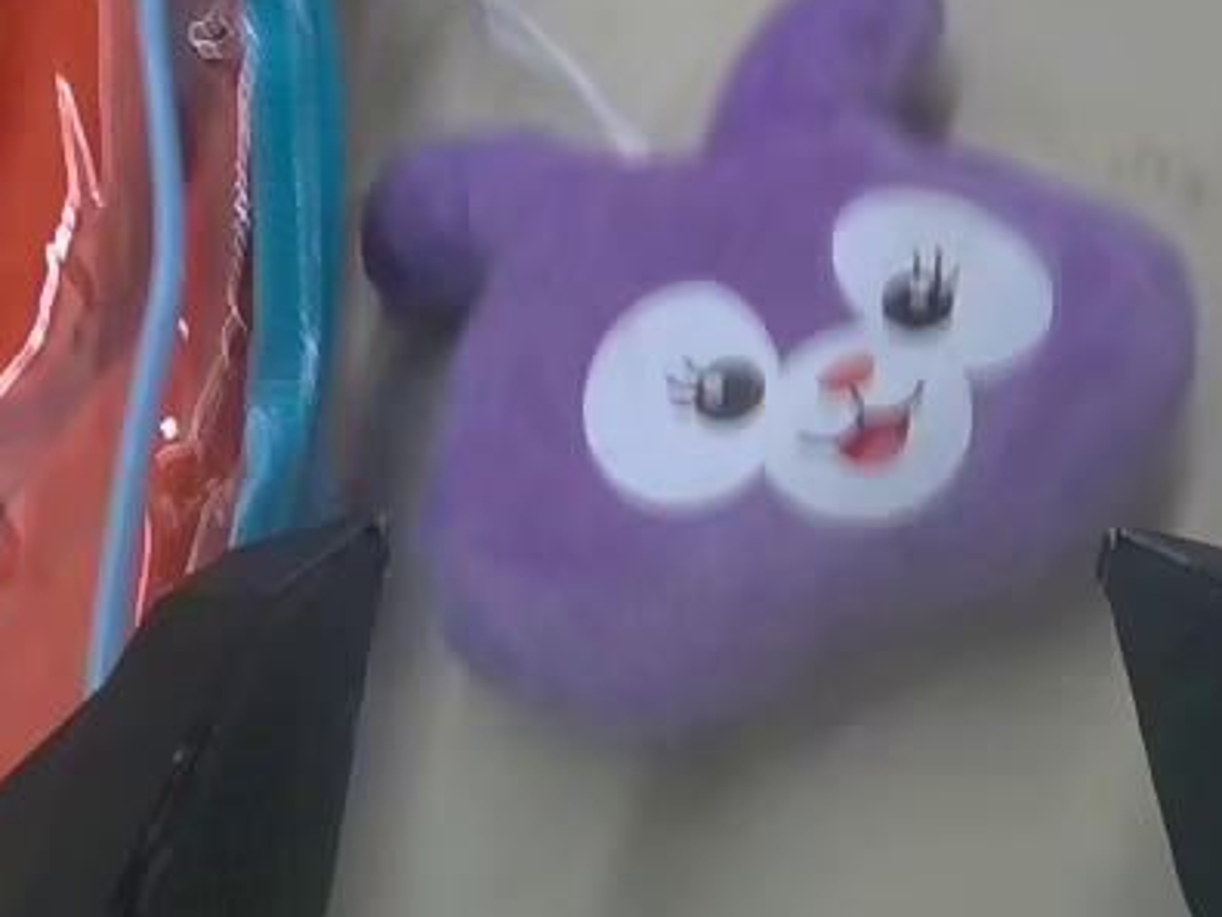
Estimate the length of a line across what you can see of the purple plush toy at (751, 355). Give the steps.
Real span ~ 9.1 cm
Edges: (426, 499), (1101, 201)
Apparent span = sqrt((1101 - 426)**2 + (499 - 201)**2) = 738 px
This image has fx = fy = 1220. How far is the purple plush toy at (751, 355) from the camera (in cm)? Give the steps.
Depth = focal length * real span / apparent span = 1220 * 9.1 / 738 = 15.0 cm
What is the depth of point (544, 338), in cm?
15.2
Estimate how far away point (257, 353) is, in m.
0.154
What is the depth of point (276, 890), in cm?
7.4
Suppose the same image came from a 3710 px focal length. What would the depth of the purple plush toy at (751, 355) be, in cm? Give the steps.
Depth = focal length * real span / apparent span = 3710 * 9.1 / 738 = 45.7 cm
